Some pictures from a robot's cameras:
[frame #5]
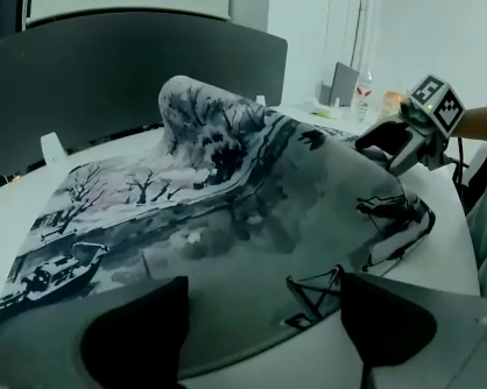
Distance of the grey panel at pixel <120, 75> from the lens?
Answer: 10.3 inches
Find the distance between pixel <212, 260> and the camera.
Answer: 4.7 inches
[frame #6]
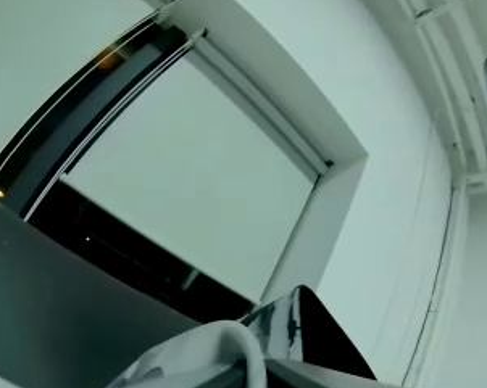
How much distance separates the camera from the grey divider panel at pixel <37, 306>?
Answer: 10.6 inches
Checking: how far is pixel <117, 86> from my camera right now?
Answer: 26.0 inches
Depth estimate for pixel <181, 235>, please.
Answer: 25.8 inches
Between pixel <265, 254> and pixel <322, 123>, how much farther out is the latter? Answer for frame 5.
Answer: 14.6 inches
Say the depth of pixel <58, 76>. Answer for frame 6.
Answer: 20.4 inches
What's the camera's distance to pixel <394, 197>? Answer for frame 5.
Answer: 4.5 inches
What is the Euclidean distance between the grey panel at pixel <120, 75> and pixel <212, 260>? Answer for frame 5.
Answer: 14.8 inches
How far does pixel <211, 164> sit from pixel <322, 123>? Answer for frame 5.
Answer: 17.8 inches
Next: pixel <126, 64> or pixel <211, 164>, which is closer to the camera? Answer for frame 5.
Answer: pixel <211, 164>
